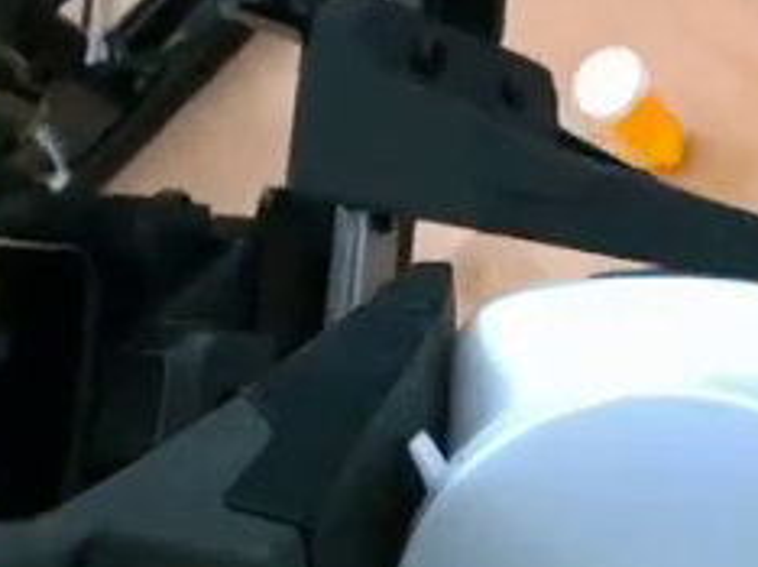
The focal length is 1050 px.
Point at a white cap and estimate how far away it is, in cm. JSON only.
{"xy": [610, 82], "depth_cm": 37.8}
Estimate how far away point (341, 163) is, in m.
0.138
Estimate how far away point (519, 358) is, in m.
0.089
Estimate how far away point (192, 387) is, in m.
0.148
